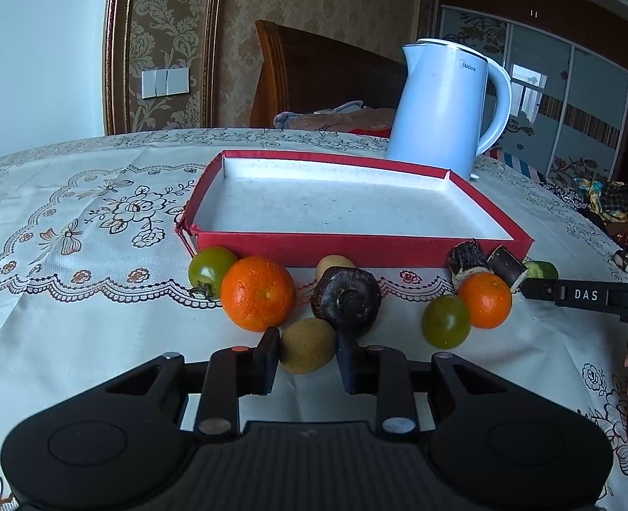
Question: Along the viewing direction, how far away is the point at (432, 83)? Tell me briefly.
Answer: About 395 millimeters from the camera.

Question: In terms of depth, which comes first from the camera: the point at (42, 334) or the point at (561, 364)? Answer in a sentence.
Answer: The point at (42, 334) is closer.

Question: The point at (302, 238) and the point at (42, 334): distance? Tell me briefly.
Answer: Roughly 198 millimeters in a straight line.

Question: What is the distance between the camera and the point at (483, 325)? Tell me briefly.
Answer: About 199 millimeters from the camera.

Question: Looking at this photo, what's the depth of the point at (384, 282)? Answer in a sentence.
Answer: It's 241 millimeters away.

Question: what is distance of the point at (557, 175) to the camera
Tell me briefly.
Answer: 2612 millimeters.

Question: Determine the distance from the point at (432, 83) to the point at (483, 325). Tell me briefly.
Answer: approx 368 millimeters

